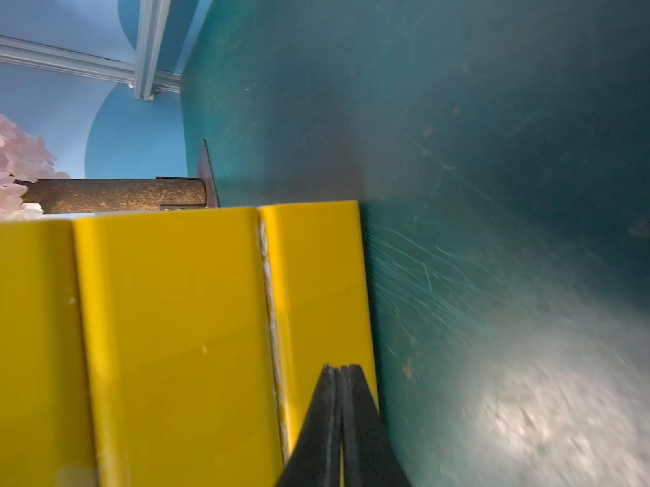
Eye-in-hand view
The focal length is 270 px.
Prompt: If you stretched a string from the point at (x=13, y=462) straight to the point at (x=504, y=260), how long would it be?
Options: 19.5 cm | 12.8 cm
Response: 19.5 cm

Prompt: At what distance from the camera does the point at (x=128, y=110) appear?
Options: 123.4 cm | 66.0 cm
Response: 66.0 cm

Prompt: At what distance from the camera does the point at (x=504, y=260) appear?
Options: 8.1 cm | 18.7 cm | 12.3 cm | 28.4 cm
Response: 12.3 cm

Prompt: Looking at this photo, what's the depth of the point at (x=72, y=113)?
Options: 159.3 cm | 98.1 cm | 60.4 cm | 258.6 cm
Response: 60.4 cm

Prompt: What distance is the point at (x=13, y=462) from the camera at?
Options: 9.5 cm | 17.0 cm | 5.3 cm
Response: 9.5 cm

